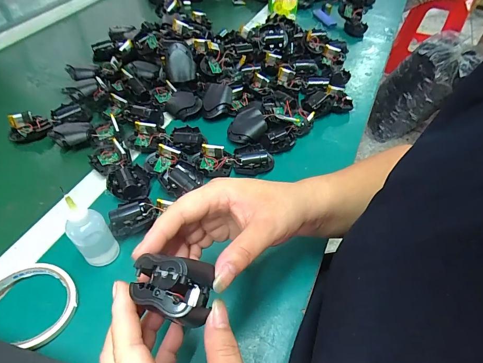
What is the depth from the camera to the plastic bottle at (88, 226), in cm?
31.4
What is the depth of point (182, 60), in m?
0.51
